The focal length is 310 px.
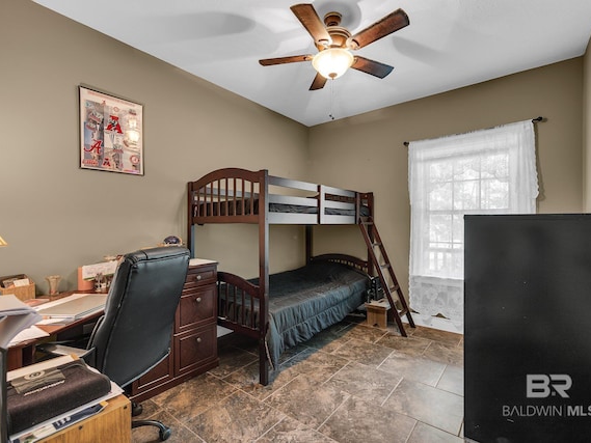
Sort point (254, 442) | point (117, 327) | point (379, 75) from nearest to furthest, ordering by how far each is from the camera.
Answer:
point (117, 327) < point (254, 442) < point (379, 75)

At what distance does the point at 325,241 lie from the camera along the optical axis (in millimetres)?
4457

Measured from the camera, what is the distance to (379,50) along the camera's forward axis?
263cm

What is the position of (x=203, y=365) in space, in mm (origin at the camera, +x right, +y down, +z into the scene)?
(-743, 1161, 2518)

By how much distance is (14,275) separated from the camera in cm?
203

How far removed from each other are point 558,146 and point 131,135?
381cm

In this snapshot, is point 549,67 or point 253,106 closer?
point 549,67

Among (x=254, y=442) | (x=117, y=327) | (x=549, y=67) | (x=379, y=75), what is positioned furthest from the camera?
(x=549, y=67)

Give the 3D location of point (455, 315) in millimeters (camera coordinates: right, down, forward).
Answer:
(1689, 997, 3283)

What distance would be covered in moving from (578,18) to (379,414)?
3104 mm

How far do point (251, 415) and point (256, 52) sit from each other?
2.79 metres

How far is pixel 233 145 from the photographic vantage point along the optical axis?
11.6ft

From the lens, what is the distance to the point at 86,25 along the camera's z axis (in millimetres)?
2371

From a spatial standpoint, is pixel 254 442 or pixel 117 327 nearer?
pixel 117 327

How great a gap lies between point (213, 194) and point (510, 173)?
9.45ft

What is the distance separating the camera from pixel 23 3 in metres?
2.09

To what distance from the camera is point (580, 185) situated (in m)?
2.76

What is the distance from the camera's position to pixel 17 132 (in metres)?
2.07

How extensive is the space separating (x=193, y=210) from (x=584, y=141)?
3561 millimetres

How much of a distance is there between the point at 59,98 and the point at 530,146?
3954 mm

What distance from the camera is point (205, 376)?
2487mm

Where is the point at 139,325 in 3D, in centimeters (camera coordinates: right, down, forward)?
(-79, 53, 160)

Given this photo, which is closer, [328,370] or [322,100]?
[328,370]
